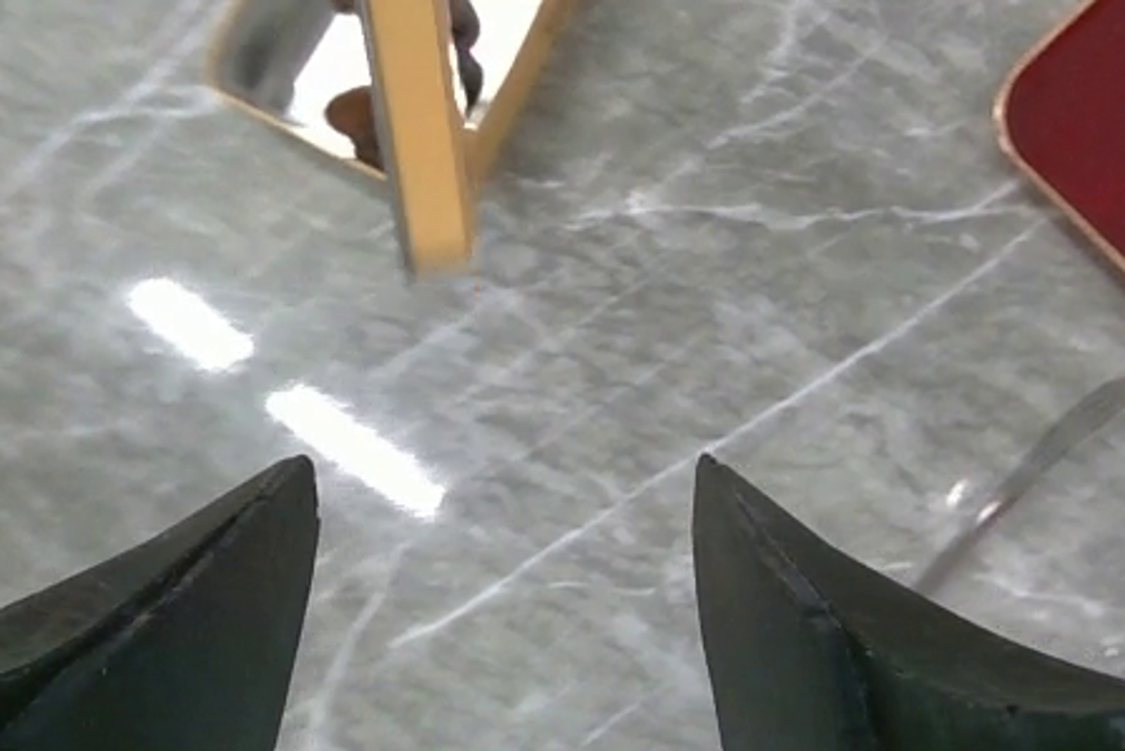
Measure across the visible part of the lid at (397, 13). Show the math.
Actual span ≈ 1.4 cm
Opposite edges: (362, 19), (446, 7)
Apparent span = √((446 − 362)² + (19 − 7)²) = 85 px
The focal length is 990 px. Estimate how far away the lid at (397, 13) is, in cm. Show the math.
Distance from the camera = focal length × actual span / apparent span = 990 × 1.4 / 85 = 16.3 cm
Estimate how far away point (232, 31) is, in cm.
40.3
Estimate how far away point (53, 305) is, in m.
0.465
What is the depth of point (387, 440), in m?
0.440
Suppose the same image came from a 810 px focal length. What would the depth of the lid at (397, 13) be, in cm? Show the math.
Distance from the camera = focal length × actual span / apparent span = 810 × 1.4 / 85 = 13.3 cm
